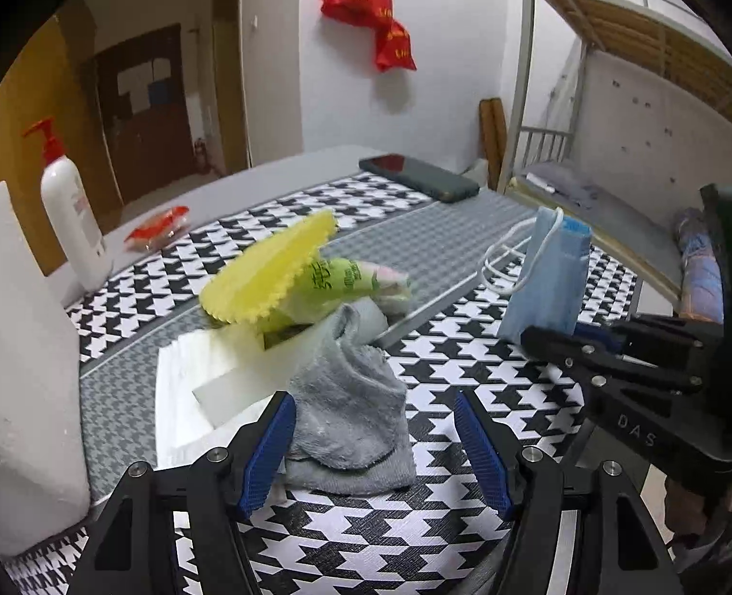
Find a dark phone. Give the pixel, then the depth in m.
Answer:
[419, 175], 0.353 m

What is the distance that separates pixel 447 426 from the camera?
0.131m

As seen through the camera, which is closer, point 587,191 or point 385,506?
point 385,506

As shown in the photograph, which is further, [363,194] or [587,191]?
[587,191]

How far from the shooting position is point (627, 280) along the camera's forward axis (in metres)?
0.228

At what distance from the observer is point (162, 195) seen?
2.559 meters

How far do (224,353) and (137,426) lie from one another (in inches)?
2.93

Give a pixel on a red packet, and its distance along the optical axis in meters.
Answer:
(156,227), 0.253 meters

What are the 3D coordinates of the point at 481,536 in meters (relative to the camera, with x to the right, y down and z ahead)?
(0.049, 0.101, 0.089)

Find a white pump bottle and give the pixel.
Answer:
(71, 209)

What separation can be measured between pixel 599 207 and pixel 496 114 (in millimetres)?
1091

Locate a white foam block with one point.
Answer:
[31, 368]

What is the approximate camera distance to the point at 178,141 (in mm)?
2610

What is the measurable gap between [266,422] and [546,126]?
91.31 inches

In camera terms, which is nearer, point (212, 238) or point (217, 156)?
point (212, 238)

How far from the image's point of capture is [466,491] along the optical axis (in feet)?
0.348

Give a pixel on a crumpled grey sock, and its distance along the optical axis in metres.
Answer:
[353,411], 0.105 metres

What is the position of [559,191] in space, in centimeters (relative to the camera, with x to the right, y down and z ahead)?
(89.3, -51.0, 110.3)

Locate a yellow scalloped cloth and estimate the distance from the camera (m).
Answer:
(271, 272), 0.121 m

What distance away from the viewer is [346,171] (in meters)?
0.398

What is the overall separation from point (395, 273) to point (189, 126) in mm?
3775

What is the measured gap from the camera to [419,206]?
309 mm

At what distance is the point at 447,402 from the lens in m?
0.142
